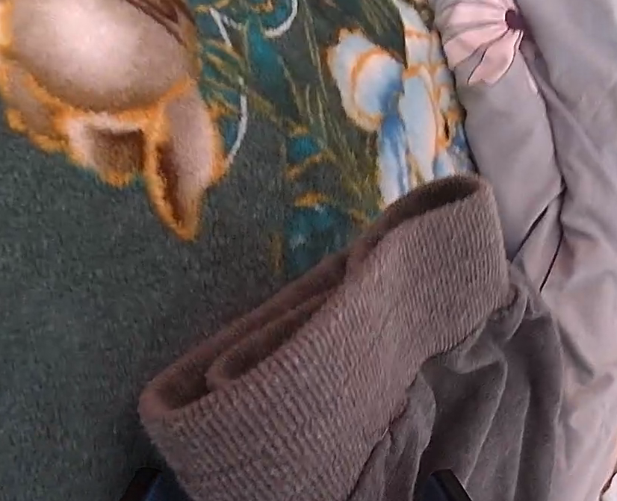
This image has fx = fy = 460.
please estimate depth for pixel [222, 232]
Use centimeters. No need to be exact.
~15 centimeters
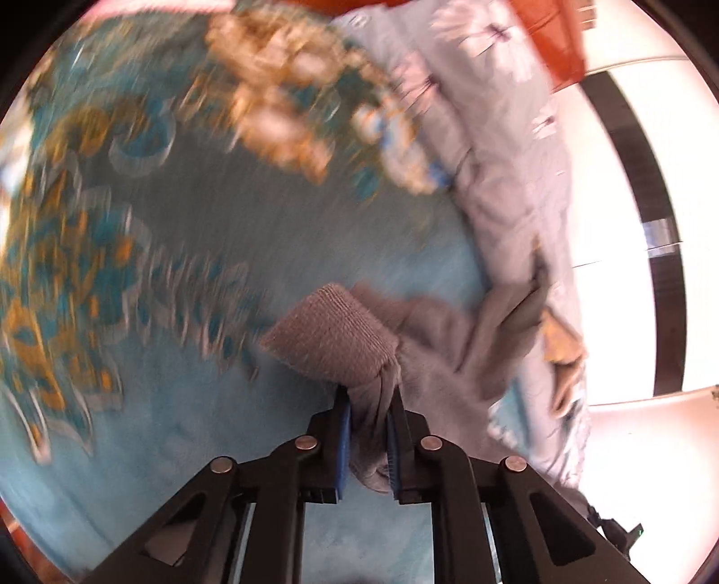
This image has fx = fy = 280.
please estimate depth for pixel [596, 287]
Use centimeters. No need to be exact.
~123 centimeters
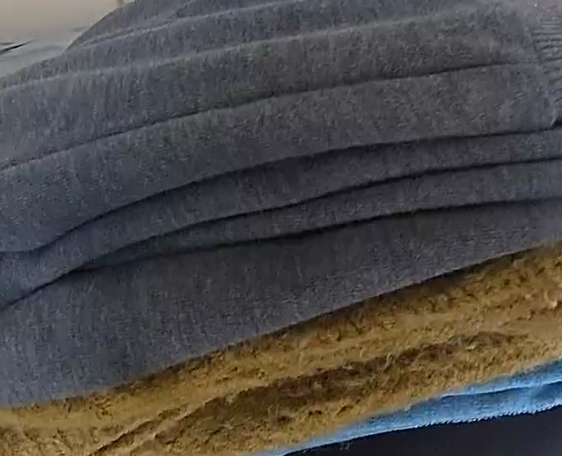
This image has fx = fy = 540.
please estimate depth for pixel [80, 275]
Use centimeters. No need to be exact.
~13 centimeters
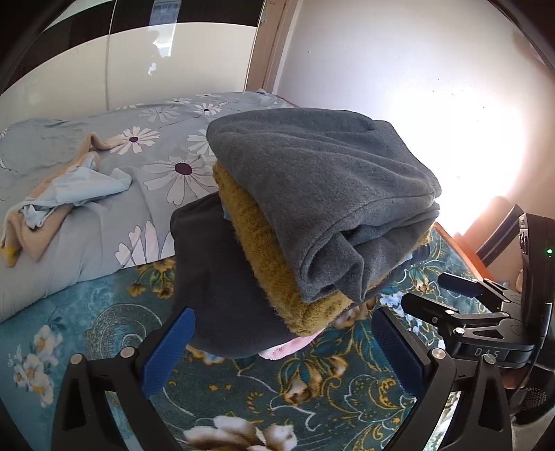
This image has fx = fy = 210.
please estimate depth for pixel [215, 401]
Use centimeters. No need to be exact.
~21 centimeters
